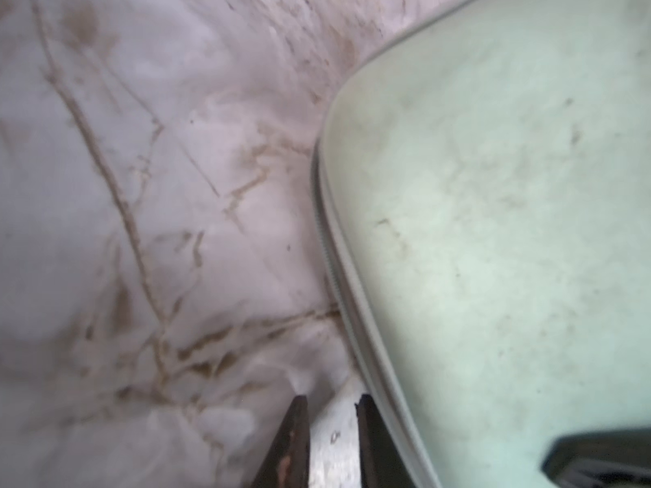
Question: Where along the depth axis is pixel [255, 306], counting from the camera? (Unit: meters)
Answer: 0.094

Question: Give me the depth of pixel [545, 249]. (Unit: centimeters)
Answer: 6.3

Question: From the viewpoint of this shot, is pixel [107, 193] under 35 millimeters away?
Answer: No.

